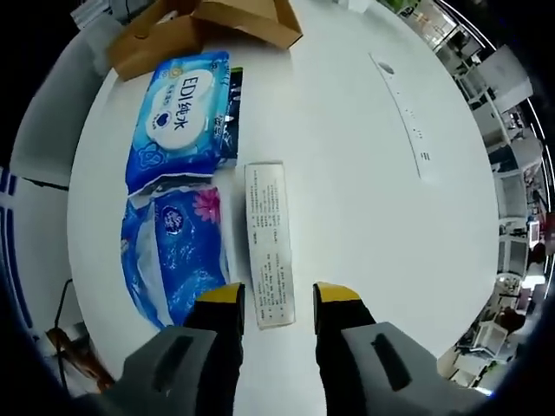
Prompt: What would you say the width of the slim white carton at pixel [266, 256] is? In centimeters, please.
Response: Approx. 2.7 cm.

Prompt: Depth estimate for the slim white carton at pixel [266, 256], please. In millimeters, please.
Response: Approx. 115 mm.

